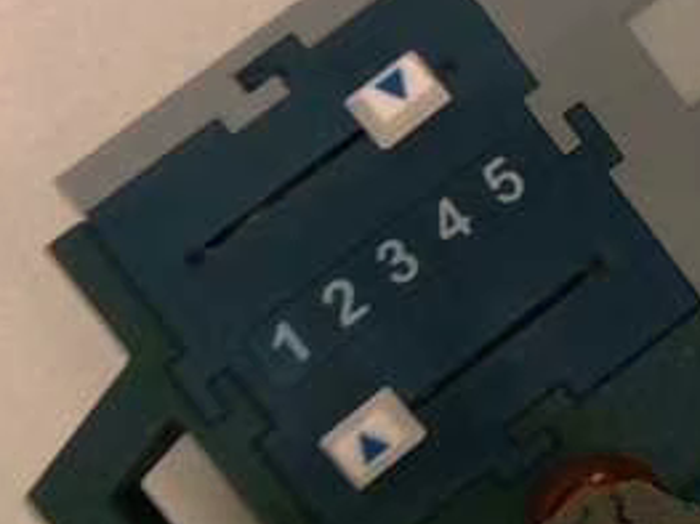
Give the depth of the spot at column 368, row 155 relative to the camera. In cm, please. Leave out the unit.

26.6

What is the depth separation between the spot at column 73, row 482 and the spot at column 62, row 339, the farther of the two (cm)? Leave out the unit.

9.2

please estimate depth for the spot at column 134, row 520
In cm, please. Leave out the unit.

26.7

